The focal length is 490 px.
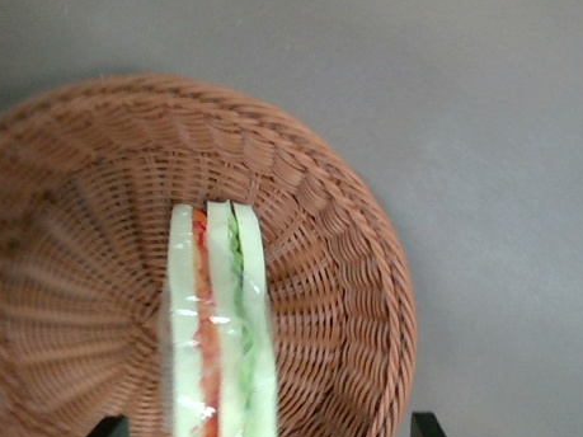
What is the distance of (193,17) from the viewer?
31.0 cm

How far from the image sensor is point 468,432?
1.123 feet

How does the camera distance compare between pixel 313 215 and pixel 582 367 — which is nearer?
pixel 313 215

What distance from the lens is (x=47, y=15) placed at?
31.2 cm

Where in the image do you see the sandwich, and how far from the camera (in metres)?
(219, 347), 0.238 metres

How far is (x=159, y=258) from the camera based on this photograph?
1.019ft

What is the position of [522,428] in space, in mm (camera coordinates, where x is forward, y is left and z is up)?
(341, -168, -154)

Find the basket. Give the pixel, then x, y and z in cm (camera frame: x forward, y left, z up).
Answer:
(348, 258), at (29.6, -3.5, -2.4)

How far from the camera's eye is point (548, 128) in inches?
12.33

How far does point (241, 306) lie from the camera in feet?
0.84

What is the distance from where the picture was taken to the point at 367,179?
0.32 m

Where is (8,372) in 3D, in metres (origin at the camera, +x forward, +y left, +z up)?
(0.325, 0.177, -0.097)

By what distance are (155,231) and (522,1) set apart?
0.27 m

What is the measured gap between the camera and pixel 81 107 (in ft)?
0.86

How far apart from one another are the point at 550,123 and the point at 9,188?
33.4 cm

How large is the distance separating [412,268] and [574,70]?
0.17 m

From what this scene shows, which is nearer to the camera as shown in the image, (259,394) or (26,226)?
(259,394)

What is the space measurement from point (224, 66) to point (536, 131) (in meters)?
0.21

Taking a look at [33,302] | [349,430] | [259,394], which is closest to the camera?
[259,394]
